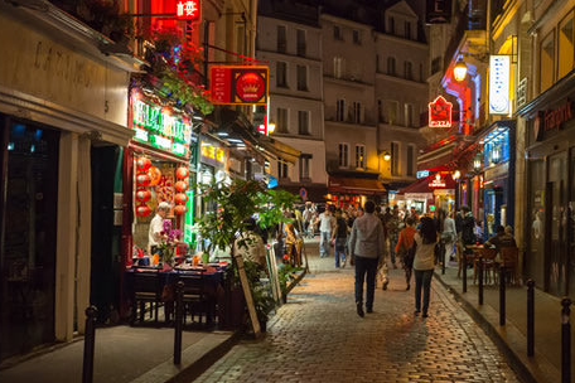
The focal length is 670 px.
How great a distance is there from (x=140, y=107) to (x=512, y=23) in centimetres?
1229

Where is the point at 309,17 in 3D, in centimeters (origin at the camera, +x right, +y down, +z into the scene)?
(153, -1200, 4600)

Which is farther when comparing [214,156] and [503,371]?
[214,156]

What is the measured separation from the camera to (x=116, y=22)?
9406mm

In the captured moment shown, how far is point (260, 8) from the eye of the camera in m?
45.0

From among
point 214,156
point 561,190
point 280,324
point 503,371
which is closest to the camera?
point 503,371

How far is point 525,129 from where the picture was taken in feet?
56.5

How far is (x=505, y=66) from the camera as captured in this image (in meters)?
18.8

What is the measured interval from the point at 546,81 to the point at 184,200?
9.22 meters

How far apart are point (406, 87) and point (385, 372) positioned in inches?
1840

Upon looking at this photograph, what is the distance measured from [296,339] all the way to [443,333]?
2306 mm

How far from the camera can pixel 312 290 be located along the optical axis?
15454mm

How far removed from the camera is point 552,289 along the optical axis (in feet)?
46.2

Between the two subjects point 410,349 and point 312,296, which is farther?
point 312,296

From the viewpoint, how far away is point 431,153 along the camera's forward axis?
32093mm

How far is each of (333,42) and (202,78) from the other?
3389cm

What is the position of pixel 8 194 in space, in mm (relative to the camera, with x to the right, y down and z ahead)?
(-3160, 37, 7732)

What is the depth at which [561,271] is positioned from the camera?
13455 mm

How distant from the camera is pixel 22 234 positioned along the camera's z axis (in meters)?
8.10

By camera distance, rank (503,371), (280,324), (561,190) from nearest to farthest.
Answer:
(503,371)
(280,324)
(561,190)

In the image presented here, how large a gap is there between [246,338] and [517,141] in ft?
37.9

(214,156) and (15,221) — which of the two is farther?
(214,156)

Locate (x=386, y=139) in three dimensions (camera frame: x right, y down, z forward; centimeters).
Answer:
(764, -404, 5123)
